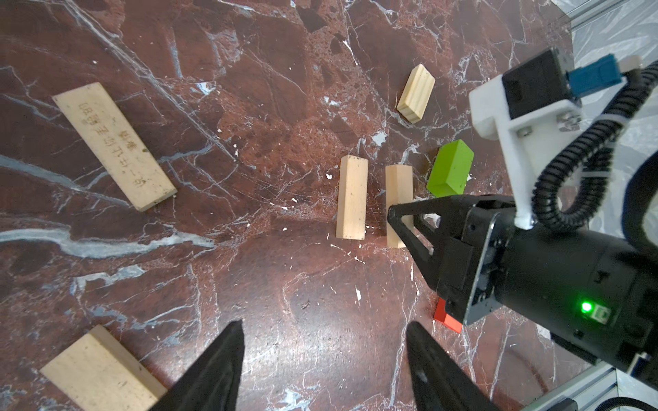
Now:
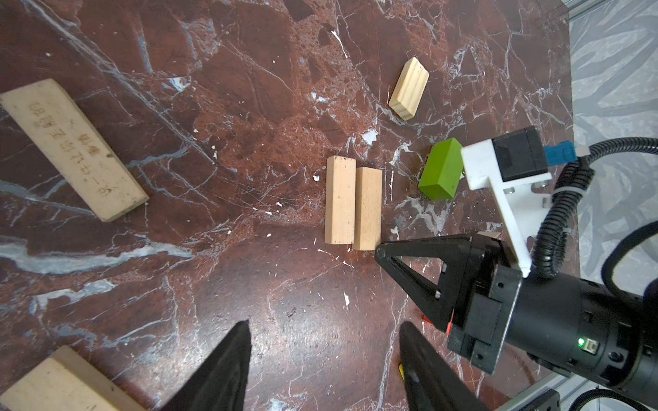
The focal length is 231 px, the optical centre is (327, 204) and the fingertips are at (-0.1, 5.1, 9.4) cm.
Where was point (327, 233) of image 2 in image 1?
[339, 228]
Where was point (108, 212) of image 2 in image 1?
[142, 201]
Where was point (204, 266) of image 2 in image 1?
[225, 256]
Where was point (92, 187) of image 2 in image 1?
[129, 178]
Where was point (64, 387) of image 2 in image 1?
[99, 362]
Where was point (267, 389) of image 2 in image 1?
[282, 379]
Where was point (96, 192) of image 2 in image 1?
[132, 183]
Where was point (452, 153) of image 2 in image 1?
[459, 153]
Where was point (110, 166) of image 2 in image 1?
[145, 160]
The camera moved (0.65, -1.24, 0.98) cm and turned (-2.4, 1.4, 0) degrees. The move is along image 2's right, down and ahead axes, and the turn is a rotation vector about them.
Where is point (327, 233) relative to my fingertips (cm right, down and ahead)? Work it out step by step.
In image 1: (339, 228)
Lens distortion: small
Corrected for the turn = (339, 228) rotated by (2.4, -1.4, 0) degrees = (333, 218)
Parallax in y = 218 − 233 = -15 px
Pixels from centre = 218 − 204 = 14 px
Depth = (focal length × move down − pixels from centre × move ahead) / parallax = (231 × (-1.24) − 14 × 0.98) / (-15) = (-286.44 − 13.72) / (-15) = -300.16 / (-15) = 20.0 cm
Right of the camera ≈ 0.0 cm
Down from the camera ≈ 2.3 cm
From the fingertips = (right, down, depth) − fingertips = (0.0, 2.3, 20.0) − (-0.1, 5.1, 9.4) = (0.1, -2.8, 10.6) cm
Would the fingertips close on that exact spot? no
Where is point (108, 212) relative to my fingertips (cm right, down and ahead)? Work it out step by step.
In image 1: (142, 201)
Lens distortion: small
Corrected for the turn = (142, 201) rotated by (2.4, -1.4, 0) degrees = (132, 191)
Parallax in x = 132 − 108 = 24 px
Pixels from centre = 132 − 327 = -195 px
Depth = (focal length × move right − pixels from centre × move ahead) / parallax = (231 × 0.65 − (-195) × 0.98) / 24 = (150.15 − (-191.1)) / 24 = 341.25 / 24 = 14.2 cm
Right of the camera = (x − centre x) × depth / focal length = (108 − 327) × 14.2 / 231 = -13.5 cm
Down from the camera = (y − centre y) × depth / focal length = (212 − 204) × 14.2 / 231 = 0.5 cm
From the fingertips = (right, down, depth) − fingertips = (-13.5, 0.5, 14.2) − (-0.1, 5.1, 9.4) = (-13.4, -4.6, 4.8) cm
Would the fingertips close on that exact spot? no
